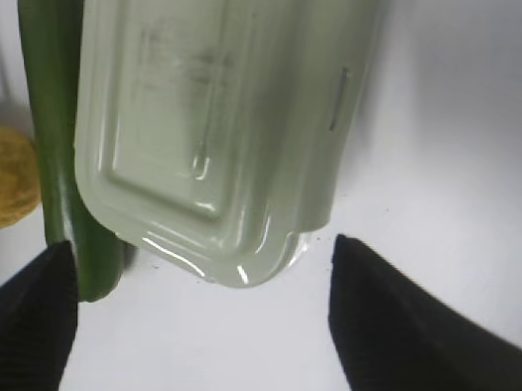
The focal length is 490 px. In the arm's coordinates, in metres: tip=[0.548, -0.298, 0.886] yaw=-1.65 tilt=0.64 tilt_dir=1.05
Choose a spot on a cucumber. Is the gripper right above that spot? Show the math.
Cucumber: at (56, 108)
Spot straight below the gripper: (268, 233)
Error right in the image ~ -0.123 m
Error up in the image ~ 0.035 m
Image right, in the arm's axes = (cos(yaw), sin(yaw)) = (cos(-1.65), sin(-1.65)) = (-0.079, -0.997)
Image up, in the arm's axes = (-sin(yaw), cos(yaw)) = (0.997, -0.079)
Move = error right * image right + error up * image up = -0.123 * (-0.079, -0.997) + 0.035 * (0.997, -0.079) = (0.045, 0.120) m
Goal = tip + move = (0.548, -0.298) + (0.045, 0.120) = (0.593, -0.178) m
Distance to move = sqrt(0.045**2 + 0.120**2) = 0.128 m
Lined up (within 0.02 m)? 0.128 >= 0.02, so no
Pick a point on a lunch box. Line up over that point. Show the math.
Lunch box: at (214, 100)
Spot straight below the gripper: (268, 233)
Error right in the image ~ -0.018 m
Error up in the image ~ 0.041 m
Image right, in the arm's axes = (cos(yaw), sin(yaw)) = (cos(-1.65), sin(-1.65)) = (-0.079, -0.997)
Image up, in the arm's axes = (-sin(yaw), cos(yaw)) = (0.997, -0.079)
Move = error right * image right + error up * image up = -0.018 * (-0.079, -0.997) + 0.041 * (0.997, -0.079) = (0.042, 0.015) m
Goal = tip + move = (0.548, -0.298) + (0.042, 0.015) = (0.590, -0.283) m
Distance to move = sqrt(0.042**2 + 0.015**2) = 0.045 m
Already lined up (within 0.02 m)? 0.045 >= 0.02, so no
